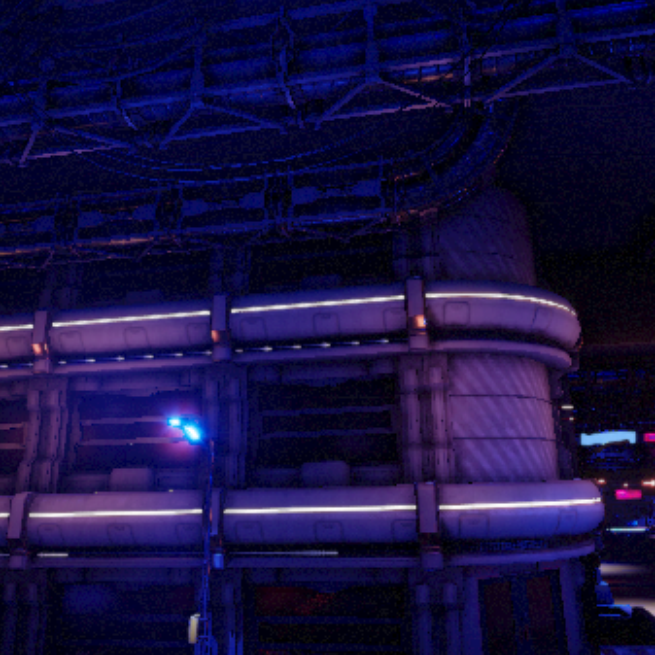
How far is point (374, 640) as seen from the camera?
46.7ft

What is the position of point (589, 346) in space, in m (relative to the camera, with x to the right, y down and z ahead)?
(9.44, 0.64, 22.05)

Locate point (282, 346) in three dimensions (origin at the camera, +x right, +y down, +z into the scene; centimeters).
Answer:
(-107, 44, 1544)

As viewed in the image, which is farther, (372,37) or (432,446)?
(432,446)

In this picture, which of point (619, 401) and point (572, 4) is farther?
point (619, 401)

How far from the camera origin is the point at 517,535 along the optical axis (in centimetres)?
1346

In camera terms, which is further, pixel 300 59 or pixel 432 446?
pixel 432 446

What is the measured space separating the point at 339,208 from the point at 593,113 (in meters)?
6.32

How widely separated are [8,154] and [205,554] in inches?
358

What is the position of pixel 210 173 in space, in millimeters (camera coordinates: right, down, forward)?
(-3051, -4105, 16370)

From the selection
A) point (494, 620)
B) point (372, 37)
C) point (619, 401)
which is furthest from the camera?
point (619, 401)

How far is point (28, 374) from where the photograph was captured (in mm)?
16714

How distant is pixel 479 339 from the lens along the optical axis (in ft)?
47.8

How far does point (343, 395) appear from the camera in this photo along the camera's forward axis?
15678 millimetres

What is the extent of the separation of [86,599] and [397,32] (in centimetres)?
1480

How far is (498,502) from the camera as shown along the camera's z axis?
13.4 meters

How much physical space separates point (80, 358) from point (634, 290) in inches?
727

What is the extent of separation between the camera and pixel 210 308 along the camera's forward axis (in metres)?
15.6

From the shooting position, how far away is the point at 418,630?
538 inches

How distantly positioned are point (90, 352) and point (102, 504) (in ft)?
12.7

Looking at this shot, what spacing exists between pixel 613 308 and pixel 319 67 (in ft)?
56.6

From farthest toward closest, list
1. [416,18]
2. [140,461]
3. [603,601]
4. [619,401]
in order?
[619,401] > [603,601] > [140,461] > [416,18]

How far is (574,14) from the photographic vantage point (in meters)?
7.86
